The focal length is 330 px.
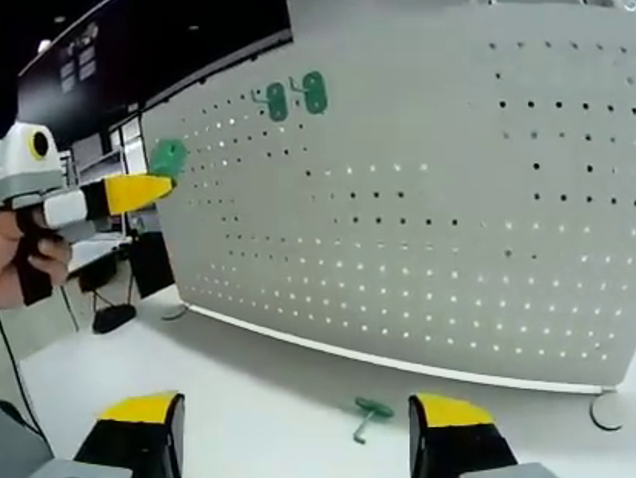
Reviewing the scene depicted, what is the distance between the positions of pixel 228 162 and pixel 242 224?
85 mm

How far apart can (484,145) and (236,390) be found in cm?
37.1

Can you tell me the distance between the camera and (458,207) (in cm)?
27.7

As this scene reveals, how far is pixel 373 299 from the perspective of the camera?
357mm

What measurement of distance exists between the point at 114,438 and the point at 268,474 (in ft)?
0.755

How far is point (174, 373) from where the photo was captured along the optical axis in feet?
1.278

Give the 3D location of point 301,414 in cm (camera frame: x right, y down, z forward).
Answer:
(-1.5, 18.5, 31.0)

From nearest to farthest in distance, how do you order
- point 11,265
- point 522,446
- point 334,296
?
1. point 11,265
2. point 522,446
3. point 334,296

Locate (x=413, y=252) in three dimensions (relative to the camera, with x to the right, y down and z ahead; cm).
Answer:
(9.5, 1.3, 31.4)

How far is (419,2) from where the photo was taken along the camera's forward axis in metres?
2.112

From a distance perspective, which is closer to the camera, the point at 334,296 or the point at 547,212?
the point at 547,212

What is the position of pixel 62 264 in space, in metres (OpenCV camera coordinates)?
(-0.211, 0.020, 0.209)

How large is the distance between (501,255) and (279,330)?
319 millimetres

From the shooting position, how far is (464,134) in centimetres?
25.4

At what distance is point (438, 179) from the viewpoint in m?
0.279

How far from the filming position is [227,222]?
1.470 ft

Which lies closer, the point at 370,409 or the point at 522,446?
the point at 522,446

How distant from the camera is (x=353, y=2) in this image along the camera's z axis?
236.3cm

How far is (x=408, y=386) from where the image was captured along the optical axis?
0.329 meters

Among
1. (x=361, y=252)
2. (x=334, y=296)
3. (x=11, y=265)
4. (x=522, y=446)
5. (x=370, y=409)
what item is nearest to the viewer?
(x=11, y=265)

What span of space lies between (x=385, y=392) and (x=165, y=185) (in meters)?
0.300

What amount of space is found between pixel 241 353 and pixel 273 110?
325mm

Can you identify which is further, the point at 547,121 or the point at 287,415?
the point at 287,415
